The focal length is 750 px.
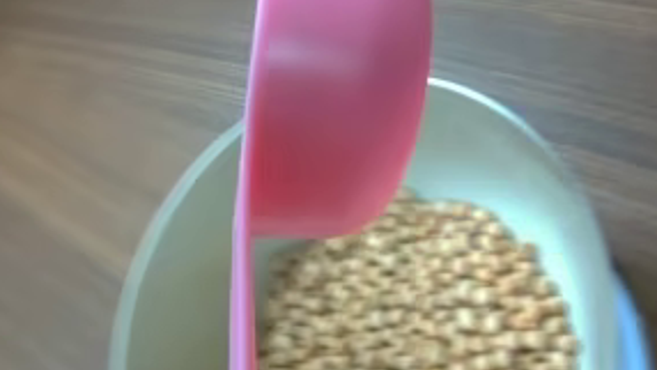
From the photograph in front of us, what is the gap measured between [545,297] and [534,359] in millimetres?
20

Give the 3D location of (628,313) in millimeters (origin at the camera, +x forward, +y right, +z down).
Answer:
(260, 101, 44)

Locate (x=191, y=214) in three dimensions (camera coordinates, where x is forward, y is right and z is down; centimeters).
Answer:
(27.4, -5.1, 1.1)

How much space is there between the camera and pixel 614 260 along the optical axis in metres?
0.286

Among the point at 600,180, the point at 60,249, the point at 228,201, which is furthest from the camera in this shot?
the point at 60,249

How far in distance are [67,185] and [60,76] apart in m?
0.099

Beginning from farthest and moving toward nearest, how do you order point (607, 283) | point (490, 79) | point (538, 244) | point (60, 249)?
point (60, 249) > point (490, 79) > point (538, 244) > point (607, 283)

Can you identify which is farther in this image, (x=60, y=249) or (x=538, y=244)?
(x=60, y=249)

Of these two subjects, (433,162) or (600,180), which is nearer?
(433,162)

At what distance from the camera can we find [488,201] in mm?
261

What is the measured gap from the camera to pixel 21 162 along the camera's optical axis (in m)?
0.527

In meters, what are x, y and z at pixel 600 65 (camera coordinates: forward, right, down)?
(0.319, 0.111, -0.048)

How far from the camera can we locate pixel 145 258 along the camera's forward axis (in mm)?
270

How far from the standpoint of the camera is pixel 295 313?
0.285 meters

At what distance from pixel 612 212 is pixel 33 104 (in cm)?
42.2

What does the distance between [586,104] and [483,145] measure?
0.101 m

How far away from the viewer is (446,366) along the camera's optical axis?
0.829ft

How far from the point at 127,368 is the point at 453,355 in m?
0.113

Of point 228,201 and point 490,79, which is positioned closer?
point 228,201

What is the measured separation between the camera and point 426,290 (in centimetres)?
26.3

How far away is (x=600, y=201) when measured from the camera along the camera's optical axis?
0.977 ft

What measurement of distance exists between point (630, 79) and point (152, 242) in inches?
7.82

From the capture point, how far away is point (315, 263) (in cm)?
28.6
